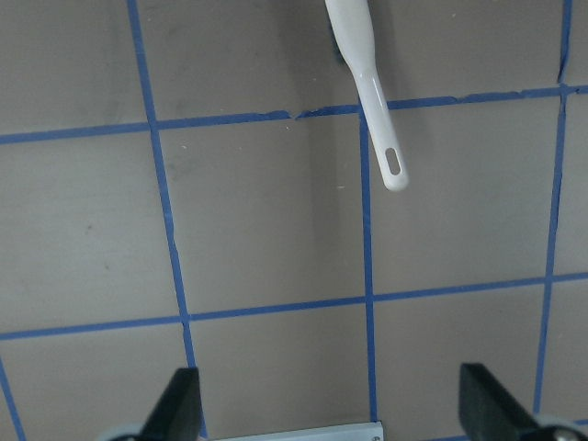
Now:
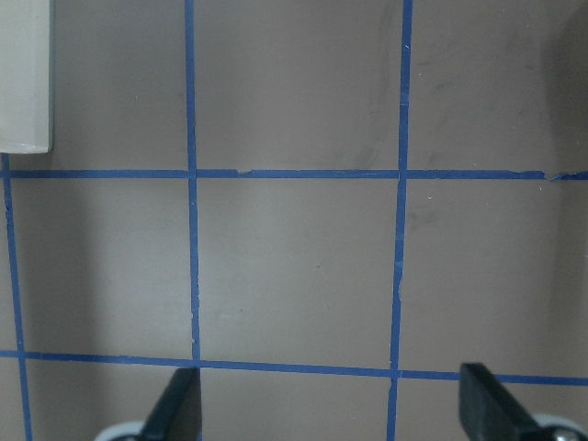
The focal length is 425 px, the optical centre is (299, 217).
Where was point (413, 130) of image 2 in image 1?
[155, 80]
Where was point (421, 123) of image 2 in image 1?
[161, 71]
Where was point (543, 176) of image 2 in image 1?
[287, 116]
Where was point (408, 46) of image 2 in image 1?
out of view
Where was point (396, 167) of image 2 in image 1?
[145, 119]
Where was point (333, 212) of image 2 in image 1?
[92, 171]
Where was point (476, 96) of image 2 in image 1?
[210, 40]
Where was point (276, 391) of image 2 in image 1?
[74, 352]
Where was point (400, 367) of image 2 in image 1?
[188, 312]
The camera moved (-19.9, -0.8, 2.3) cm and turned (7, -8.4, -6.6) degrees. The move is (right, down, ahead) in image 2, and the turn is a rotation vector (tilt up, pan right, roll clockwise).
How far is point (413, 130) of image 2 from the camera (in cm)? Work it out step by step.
Match in image 1: (155, 80)
Lens distortion: small
Without the rotation = (155, 80) rotated by (-7, 8.4, 6.6) degrees = (237, 128)
Disparity in x = 237 - 413 = -176 px
Pixels from centre = 237 - 299 = -62 px
Depth = (focal length × move right - pixels from centre × move ahead) / disparity = (425 × (-19.9) - (-62) × 2.3) / (-176) = (-8457.5 - (-142.6)) / (-176) = -8314.9 / (-176) = 47.2 cm
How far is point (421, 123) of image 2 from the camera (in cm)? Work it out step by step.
Match in image 1: (161, 71)
Lens distortion: small
Without the rotation = (161, 71) rotated by (-7, 8.4, 6.6) degrees = (244, 120)
Disparity in x = 244 - 421 = -177 px
Pixels from centre = 244 - 299 = -55 px
Depth = (focal length × move right - pixels from centre × move ahead) / disparity = (425 × (-19.9) - (-55) × 2.3) / (-177) = (-8457.5 - (-126.5)) / (-177) = -8331 / (-177) = 47.1 cm
